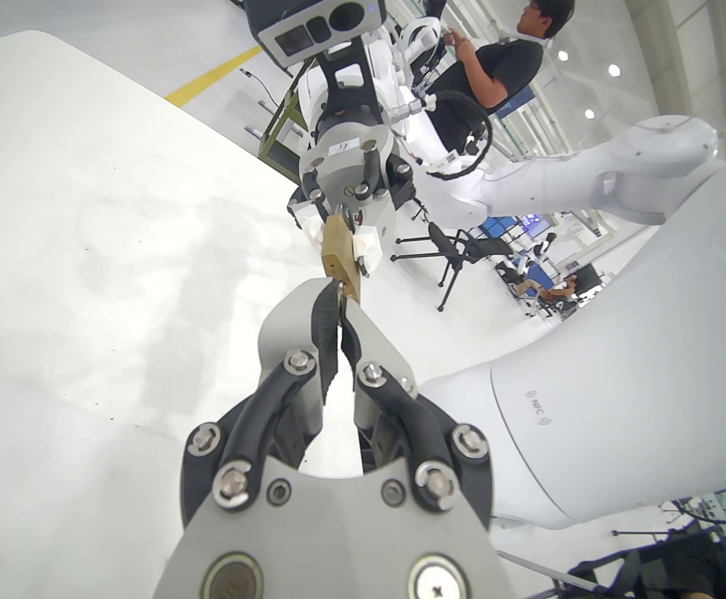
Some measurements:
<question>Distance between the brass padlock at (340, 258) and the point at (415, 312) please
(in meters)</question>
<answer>The distance is about 2.072 m.</answer>
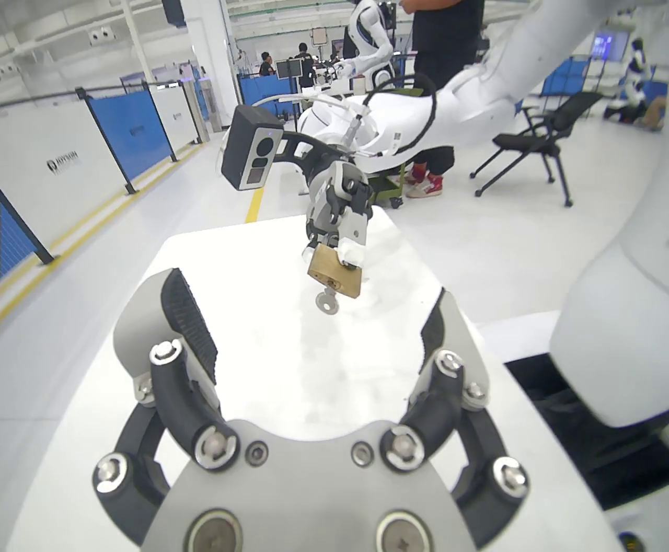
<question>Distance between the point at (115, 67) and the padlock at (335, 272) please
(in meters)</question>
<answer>The distance is about 5.872 m.</answer>
